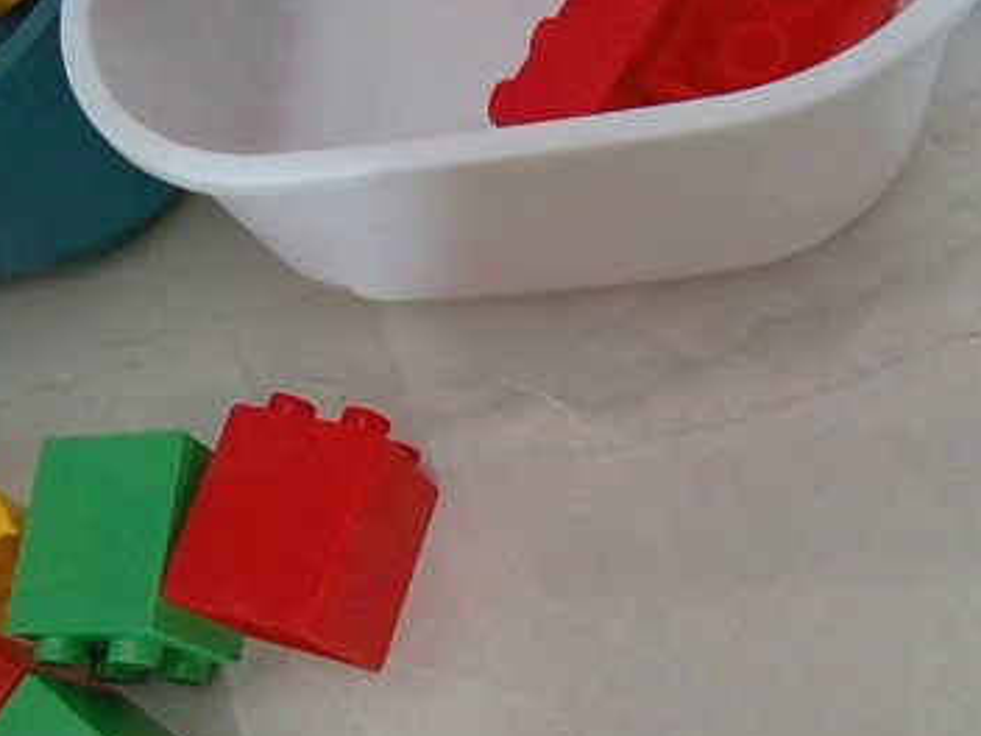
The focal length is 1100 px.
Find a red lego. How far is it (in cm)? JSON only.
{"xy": [307, 519], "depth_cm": 18.9}
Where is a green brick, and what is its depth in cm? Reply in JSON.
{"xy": [110, 506], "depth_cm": 20.1}
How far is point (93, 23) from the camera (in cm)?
19.3
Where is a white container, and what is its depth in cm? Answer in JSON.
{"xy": [296, 23], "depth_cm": 26.4}
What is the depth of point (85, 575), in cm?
19.7
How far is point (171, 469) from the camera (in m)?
0.201
